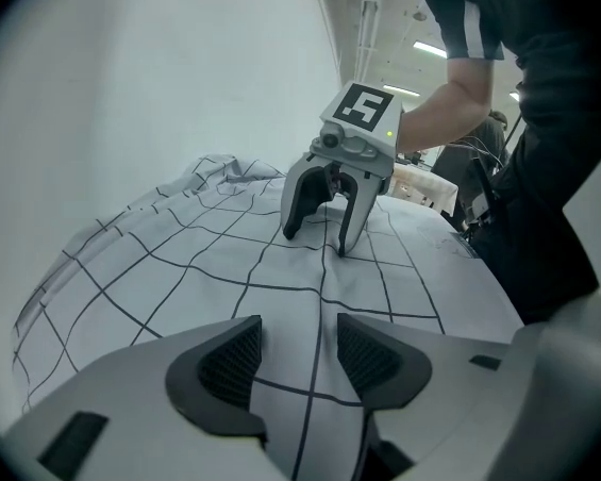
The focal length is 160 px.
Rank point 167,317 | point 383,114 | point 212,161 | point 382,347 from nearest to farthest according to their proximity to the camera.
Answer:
point 382,347
point 167,317
point 383,114
point 212,161

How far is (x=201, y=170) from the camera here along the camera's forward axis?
1.001 feet

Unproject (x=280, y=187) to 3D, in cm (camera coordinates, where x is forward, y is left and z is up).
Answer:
(35.5, 4.6, 12.1)

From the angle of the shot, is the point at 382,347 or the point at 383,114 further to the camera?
the point at 383,114

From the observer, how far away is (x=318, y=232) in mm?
219

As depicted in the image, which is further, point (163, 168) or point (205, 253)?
point (163, 168)

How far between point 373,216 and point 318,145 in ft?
0.56

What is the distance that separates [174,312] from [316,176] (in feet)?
0.68

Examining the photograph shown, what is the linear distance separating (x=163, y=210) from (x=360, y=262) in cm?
31.3

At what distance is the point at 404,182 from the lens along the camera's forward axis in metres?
0.86

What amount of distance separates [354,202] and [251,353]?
0.16 meters

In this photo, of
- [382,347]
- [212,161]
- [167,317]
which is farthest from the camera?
[212,161]

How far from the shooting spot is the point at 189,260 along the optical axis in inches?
6.25

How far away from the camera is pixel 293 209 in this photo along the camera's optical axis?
0.19 meters

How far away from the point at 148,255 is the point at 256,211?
0.561 feet

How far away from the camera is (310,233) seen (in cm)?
21.7

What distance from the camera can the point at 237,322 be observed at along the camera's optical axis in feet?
0.31

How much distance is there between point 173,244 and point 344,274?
0.694 ft

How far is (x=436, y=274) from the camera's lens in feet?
0.57

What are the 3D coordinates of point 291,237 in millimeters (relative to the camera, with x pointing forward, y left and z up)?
(202, 11, 3)

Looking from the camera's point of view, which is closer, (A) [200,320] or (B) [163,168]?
(A) [200,320]

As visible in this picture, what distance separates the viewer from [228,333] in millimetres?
80

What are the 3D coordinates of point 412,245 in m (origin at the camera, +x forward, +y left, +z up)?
(0.220, -0.172, -0.008)
